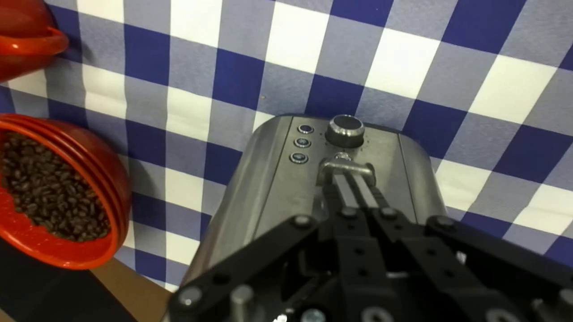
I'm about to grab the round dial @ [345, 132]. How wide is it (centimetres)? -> About 2.5 cm.
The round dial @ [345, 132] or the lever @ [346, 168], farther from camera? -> The round dial, I'd say.
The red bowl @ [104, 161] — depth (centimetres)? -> Close to 28.5 cm.
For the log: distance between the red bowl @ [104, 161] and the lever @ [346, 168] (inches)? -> It's about 8.5 in.
